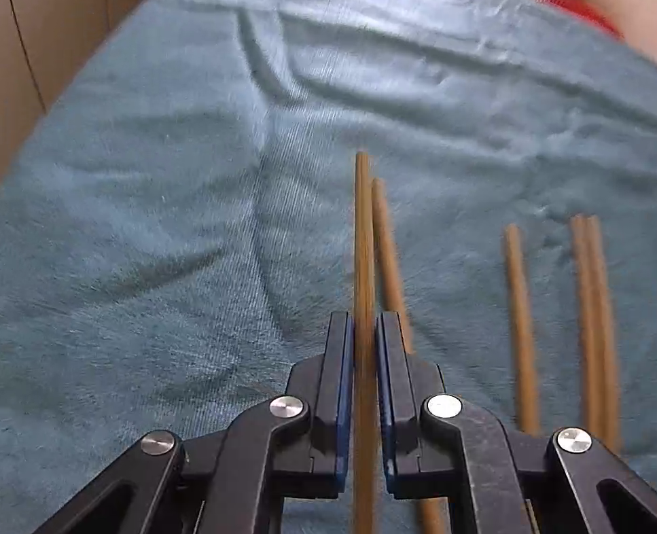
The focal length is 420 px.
Query: Compare the depth of the spot at pixel (77, 280) and the spot at pixel (145, 90). Which is farther?
Result: The spot at pixel (145, 90).
Query: What's the camera-distance offset of the spot at pixel (560, 109) beyond the spot at pixel (46, 413)?
Result: 15.0 cm.
Query: Quick one: depth of the spot at pixel (39, 372)?
Result: 13.8 cm.
Query: How far away from the viewer does the spot at pixel (255, 241) sit?
Result: 18.5 cm.
